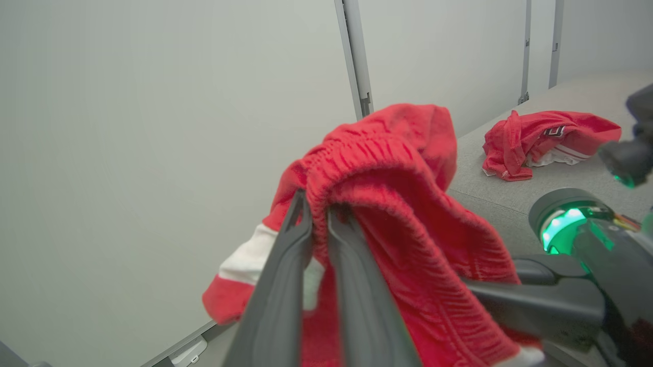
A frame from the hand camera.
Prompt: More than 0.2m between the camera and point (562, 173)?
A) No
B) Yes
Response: B)

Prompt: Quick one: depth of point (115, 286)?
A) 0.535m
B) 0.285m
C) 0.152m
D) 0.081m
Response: A)

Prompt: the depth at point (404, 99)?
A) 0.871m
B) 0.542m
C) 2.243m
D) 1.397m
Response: A)

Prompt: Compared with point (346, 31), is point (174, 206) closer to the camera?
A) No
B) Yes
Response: B)

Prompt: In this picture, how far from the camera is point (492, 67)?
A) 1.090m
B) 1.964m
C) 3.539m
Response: A)

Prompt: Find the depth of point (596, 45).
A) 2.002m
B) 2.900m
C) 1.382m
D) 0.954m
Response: D)

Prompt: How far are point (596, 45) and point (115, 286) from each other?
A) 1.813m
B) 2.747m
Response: A)

